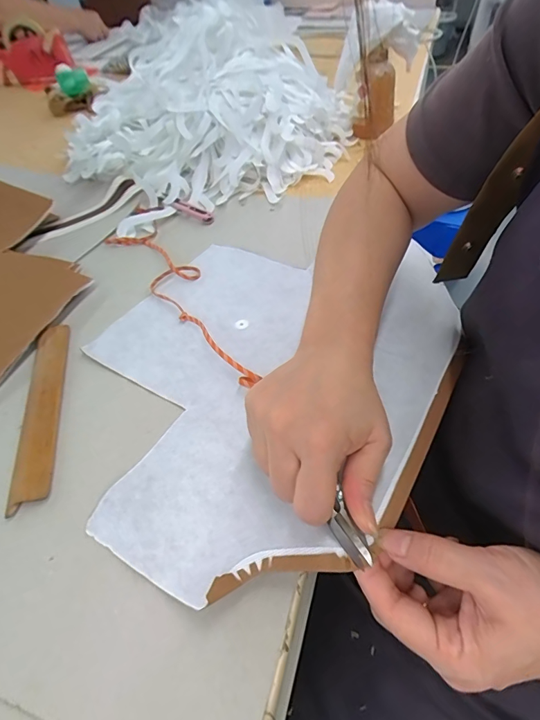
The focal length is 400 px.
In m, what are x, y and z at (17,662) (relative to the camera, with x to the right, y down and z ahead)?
(-0.138, 0.165, 0.216)

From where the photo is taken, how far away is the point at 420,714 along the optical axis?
305 millimetres

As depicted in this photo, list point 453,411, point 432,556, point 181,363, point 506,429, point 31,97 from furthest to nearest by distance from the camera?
point 31,97 → point 181,363 → point 453,411 → point 506,429 → point 432,556

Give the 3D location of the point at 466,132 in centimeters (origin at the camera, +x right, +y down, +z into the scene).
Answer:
(13.0, -15.1, 26.3)

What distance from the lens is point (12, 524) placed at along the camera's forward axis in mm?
269

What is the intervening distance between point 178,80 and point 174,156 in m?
0.144

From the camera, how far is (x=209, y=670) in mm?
203

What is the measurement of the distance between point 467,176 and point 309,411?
0.197 meters

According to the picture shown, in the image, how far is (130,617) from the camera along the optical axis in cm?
22.4

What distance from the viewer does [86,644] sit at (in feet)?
0.718

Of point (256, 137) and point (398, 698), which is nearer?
point (398, 698)

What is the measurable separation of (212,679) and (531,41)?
0.372 metres

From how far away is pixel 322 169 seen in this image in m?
0.579

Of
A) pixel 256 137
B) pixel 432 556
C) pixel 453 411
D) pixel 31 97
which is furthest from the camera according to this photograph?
pixel 31 97

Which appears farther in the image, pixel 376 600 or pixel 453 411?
pixel 453 411

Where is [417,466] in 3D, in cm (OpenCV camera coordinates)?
(9.6, 6.9, 25.7)

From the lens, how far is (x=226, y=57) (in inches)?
25.08

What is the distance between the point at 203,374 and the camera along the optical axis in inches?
13.61

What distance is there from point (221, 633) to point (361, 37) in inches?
28.84

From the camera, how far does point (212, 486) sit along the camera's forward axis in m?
0.276

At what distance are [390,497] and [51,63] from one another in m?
1.177

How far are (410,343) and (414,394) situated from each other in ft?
0.185

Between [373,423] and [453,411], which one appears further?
[453,411]
